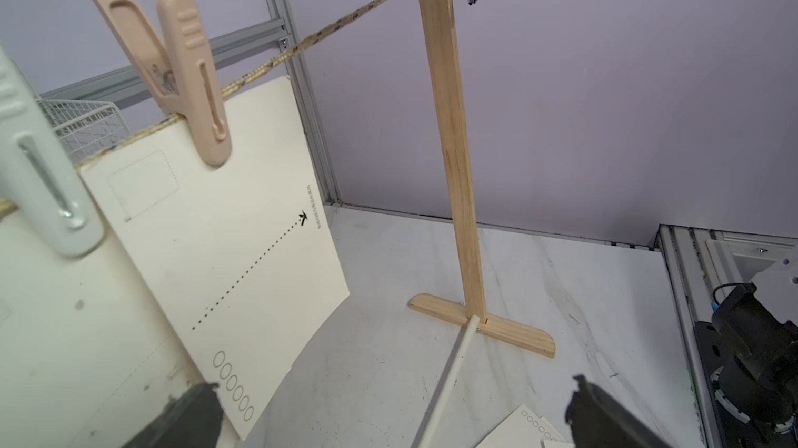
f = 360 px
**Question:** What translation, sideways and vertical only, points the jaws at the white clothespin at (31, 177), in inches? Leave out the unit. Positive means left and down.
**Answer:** +3.9, -2.0

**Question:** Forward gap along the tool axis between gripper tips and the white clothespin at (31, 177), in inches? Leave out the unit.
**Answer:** 1.0

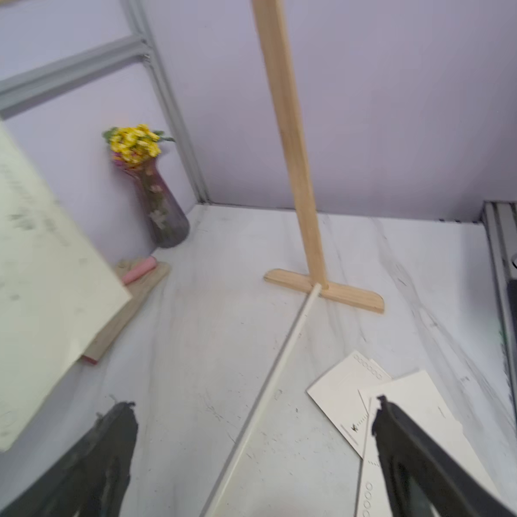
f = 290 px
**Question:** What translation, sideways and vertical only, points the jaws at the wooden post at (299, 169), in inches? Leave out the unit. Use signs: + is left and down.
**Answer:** -2.0, -0.4

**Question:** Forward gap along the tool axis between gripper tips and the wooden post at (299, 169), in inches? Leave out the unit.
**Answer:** 12.7

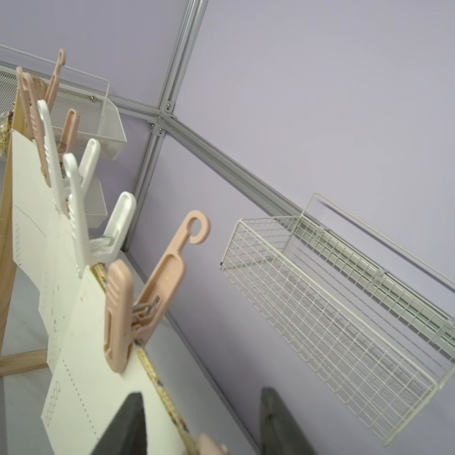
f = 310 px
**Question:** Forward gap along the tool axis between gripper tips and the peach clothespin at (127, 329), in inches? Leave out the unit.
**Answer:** 1.4

